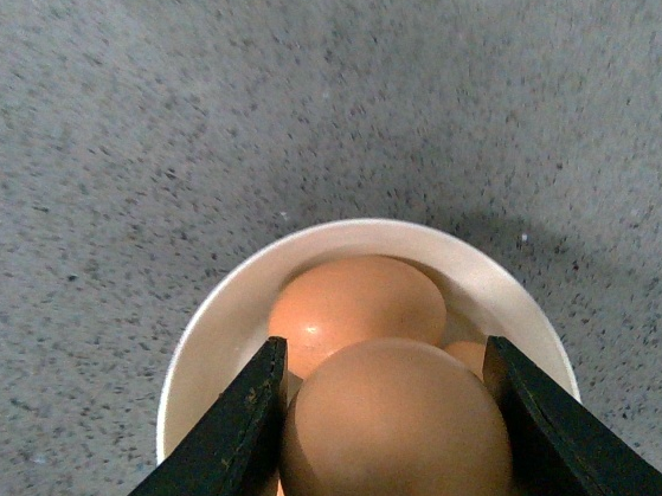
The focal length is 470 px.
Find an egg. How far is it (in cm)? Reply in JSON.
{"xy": [351, 301], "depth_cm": 13.9}
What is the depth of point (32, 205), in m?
0.186
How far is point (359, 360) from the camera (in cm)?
8.2
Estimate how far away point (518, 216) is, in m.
0.192
